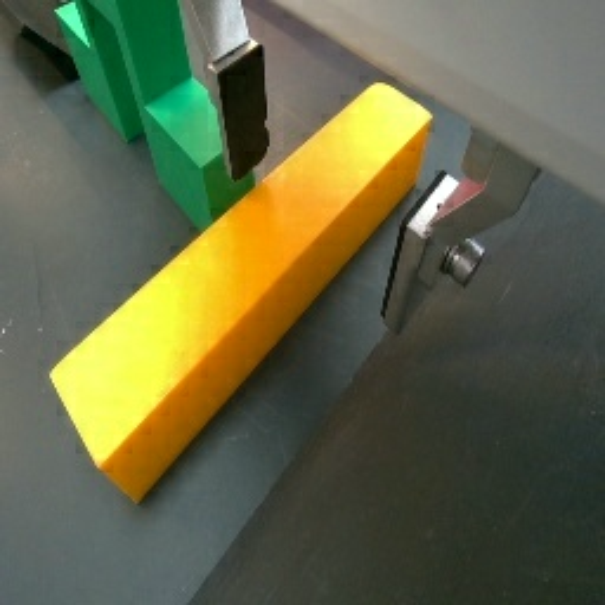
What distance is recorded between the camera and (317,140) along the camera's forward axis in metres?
0.189

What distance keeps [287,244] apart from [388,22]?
0.100 meters

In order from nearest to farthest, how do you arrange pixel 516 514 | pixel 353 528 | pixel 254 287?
pixel 516 514 → pixel 353 528 → pixel 254 287

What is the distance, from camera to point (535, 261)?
13.9 centimetres

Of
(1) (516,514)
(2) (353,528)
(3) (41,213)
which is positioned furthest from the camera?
(3) (41,213)

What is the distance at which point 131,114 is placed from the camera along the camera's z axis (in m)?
0.239

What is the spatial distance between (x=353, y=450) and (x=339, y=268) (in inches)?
3.32

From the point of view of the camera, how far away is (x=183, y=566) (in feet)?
0.455

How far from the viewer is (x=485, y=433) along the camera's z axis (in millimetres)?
99

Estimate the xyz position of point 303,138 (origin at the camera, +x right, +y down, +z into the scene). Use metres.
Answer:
(0.005, -0.083, 0.248)

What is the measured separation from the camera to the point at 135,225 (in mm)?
214

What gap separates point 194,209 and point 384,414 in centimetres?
13.0

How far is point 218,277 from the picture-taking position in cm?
15.2

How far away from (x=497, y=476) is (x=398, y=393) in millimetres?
48

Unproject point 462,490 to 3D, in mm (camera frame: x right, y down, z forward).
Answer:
(42, 35, 92)

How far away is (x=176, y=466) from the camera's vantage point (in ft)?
0.508

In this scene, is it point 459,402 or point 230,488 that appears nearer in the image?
point 459,402

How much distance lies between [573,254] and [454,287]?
44mm

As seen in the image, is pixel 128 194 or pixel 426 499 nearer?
pixel 426 499

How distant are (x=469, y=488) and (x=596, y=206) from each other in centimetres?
10.6

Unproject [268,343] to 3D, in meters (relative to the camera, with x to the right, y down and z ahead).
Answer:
(-0.013, 0.014, 0.172)

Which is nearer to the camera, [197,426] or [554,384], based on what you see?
[554,384]

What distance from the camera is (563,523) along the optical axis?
0.073 meters
